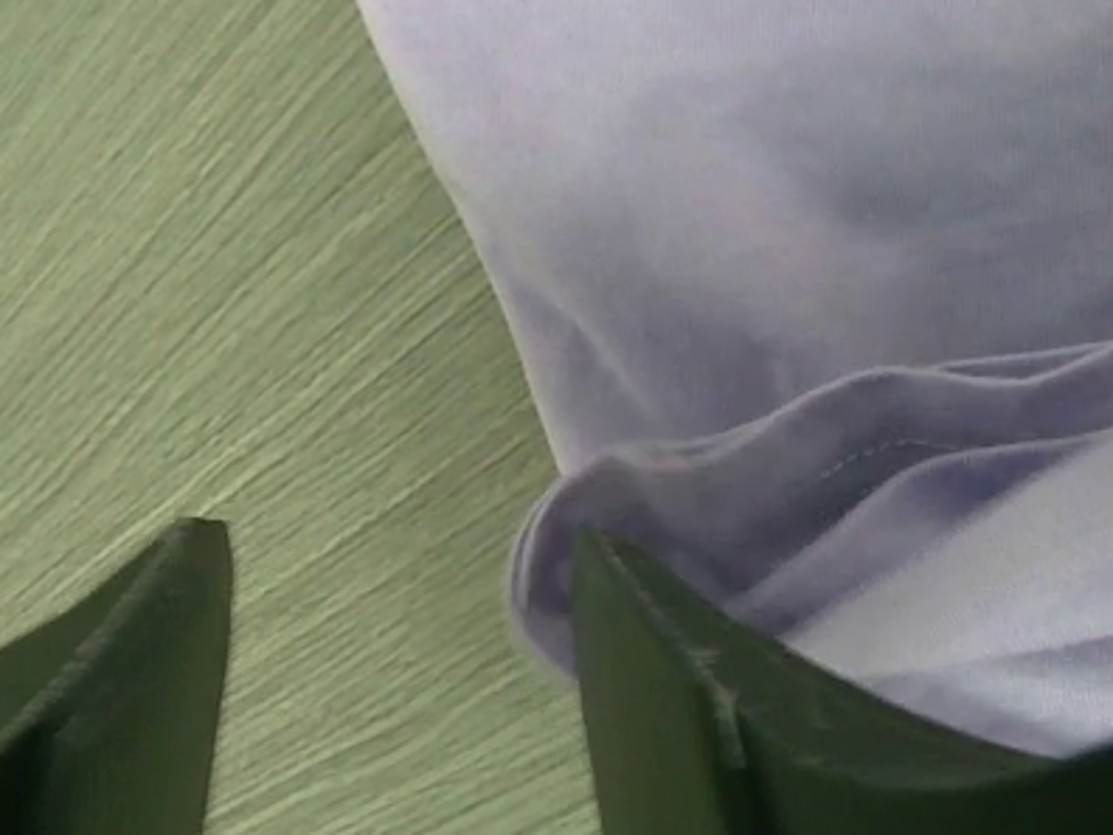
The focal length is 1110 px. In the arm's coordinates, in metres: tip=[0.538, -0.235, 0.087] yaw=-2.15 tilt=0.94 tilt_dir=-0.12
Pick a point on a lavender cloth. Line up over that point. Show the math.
Lavender cloth: pixel (855, 99)
Going straight down, the gripper lands at: (527, 512)
Error right in the image ~ 0.049 m
Error up in the image ~ 0.064 m
Image right, in the arm's axes = (cos(yaw), sin(yaw)) = (cos(-2.15), sin(-2.15)) = (-0.547, -0.837)
Image up, in the arm's axes = (-sin(yaw), cos(yaw)) = (0.837, -0.547)
Move = error right * image right + error up * image up = 0.049 * (-0.547, -0.837) + 0.064 * (0.837, -0.547) = (0.027, -0.076) m
Goal = tip + move = (0.538, -0.235) + (0.027, -0.076) = (0.565, -0.311) m
Distance to move = sqrt(0.027**2 + (-0.076)**2) = 0.081 m
Lined up before moving (within 0.02 m)? 0.081 >= 0.02, so no
